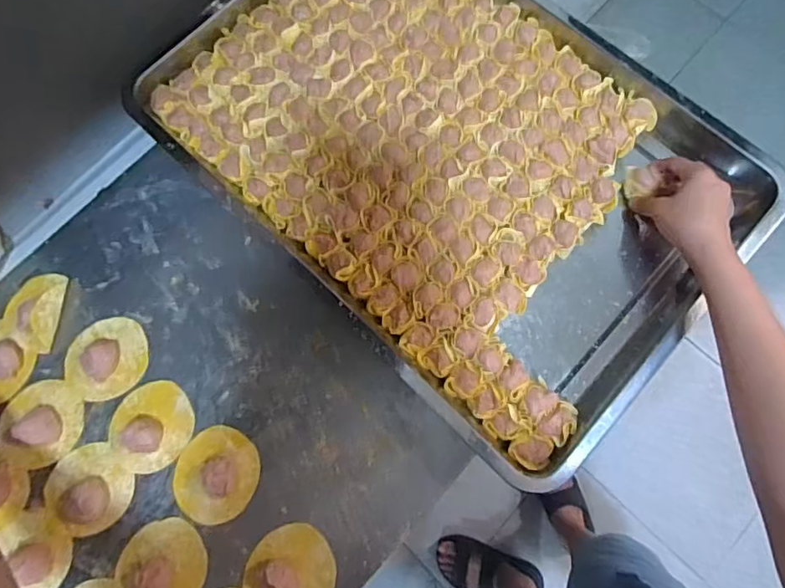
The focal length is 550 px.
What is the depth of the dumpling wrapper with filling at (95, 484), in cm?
51.9
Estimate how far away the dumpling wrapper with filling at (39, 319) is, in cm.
55.1
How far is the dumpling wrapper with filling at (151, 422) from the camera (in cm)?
51.9
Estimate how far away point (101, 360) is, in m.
0.534
